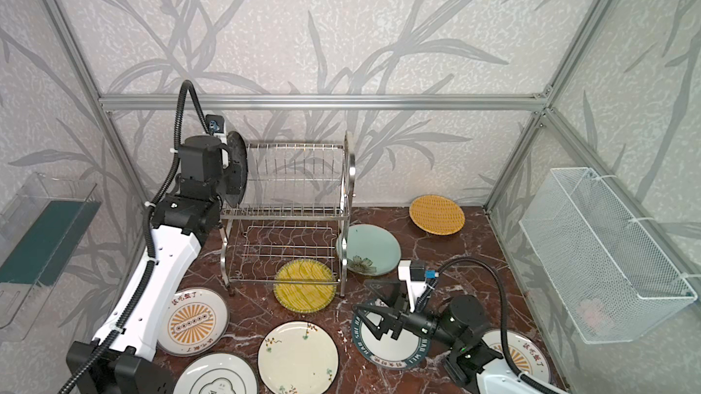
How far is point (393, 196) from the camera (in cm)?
127.5
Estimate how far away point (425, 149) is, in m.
1.12
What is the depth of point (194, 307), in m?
1.00
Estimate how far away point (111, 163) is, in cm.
107.3
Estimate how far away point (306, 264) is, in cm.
107.2
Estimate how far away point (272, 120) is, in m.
1.04
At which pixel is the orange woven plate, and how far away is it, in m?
(438, 216), 1.213 m
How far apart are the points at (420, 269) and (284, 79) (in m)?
0.62
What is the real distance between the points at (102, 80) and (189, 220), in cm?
66.7
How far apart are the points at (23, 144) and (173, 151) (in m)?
0.43
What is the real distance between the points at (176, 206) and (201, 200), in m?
0.05
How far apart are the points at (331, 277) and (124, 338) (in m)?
0.67
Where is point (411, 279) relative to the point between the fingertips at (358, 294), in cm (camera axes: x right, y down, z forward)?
8.6, -3.8, -7.2
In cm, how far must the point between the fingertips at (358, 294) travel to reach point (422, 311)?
12.7
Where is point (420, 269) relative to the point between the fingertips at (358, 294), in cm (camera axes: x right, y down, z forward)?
9.9, -5.8, -8.4
